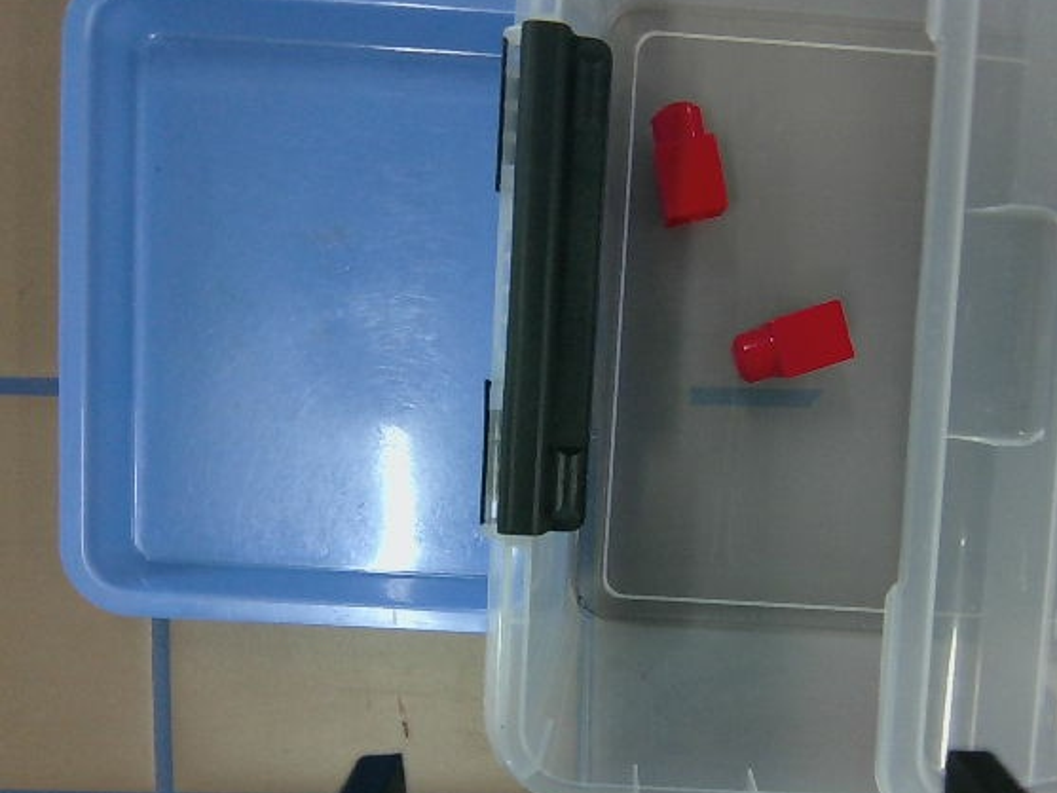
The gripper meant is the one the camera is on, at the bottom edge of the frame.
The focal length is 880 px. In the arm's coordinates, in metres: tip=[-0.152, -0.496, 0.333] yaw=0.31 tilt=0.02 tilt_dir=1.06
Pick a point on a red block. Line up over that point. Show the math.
Red block: at (803, 342)
Going straight down, the gripper lands at: (624, 495)
Gap right in the image ~ 0.091 m
Gap up in the image ~ 0.083 m
Image right, in the arm's axes = (cos(yaw), sin(yaw)) = (cos(0.31), sin(0.31)) = (0.952, 0.305)
Image up, in the arm's axes = (-sin(yaw), cos(yaw)) = (-0.305, 0.952)
Move = gap right * image right + gap up * image up = 0.091 * (0.952, 0.305) + 0.083 * (-0.305, 0.952) = (0.061, 0.107) m
New position = tip + move = (-0.152, -0.496) + (0.061, 0.107) = (-0.091, -0.389) m
Distance to move = sqrt(0.061**2 + 0.107**2) = 0.123 m
Lined up already (within 0.02 m)? 0.123 >= 0.02, so no
